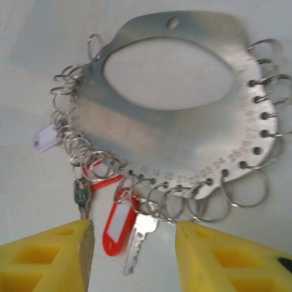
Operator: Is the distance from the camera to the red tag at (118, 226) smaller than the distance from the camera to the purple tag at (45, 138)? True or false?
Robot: True.
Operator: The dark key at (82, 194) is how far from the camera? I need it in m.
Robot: Around 0.188 m.
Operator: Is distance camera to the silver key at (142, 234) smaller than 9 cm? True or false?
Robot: False.
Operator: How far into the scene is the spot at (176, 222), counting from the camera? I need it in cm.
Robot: Around 14.5 cm.
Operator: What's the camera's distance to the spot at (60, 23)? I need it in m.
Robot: Around 0.257 m.
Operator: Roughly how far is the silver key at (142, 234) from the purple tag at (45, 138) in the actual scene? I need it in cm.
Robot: Around 14.1 cm.
